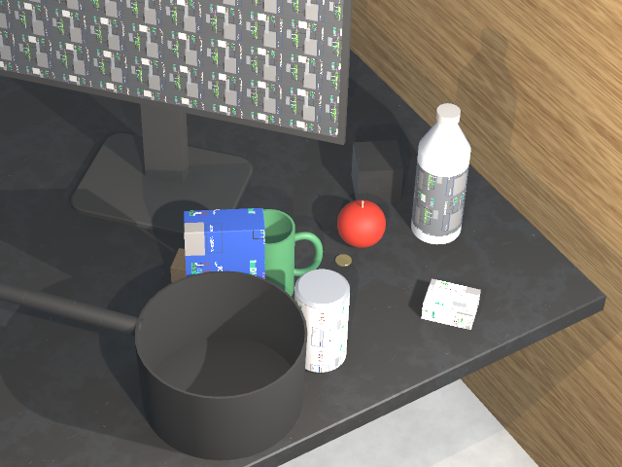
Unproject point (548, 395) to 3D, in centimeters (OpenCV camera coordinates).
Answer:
(40.1, 27.3, 257.1)

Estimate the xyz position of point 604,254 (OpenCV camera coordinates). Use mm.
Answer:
(437, 31, 2276)

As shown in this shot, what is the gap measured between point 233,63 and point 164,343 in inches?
14.27

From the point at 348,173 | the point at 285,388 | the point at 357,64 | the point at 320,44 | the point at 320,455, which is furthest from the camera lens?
the point at 320,455

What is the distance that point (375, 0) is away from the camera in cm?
259.9

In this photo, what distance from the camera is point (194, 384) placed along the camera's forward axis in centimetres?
185.5

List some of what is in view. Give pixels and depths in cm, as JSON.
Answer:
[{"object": "can", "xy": [324, 317], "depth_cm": 180.5}, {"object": "pot", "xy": [208, 357], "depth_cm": 188.7}]

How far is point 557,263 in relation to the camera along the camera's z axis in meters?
2.026

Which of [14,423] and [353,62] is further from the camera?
[353,62]

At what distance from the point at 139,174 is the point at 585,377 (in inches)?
32.17

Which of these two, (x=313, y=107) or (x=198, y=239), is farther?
(x=313, y=107)

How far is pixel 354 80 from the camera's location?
7.540 ft

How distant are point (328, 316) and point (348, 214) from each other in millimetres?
237

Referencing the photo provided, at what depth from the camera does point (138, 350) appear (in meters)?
1.745

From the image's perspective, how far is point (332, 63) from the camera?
187.9 centimetres

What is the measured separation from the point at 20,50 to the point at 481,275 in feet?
2.216

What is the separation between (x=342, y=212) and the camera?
2.016m

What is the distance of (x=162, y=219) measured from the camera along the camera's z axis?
2.055m
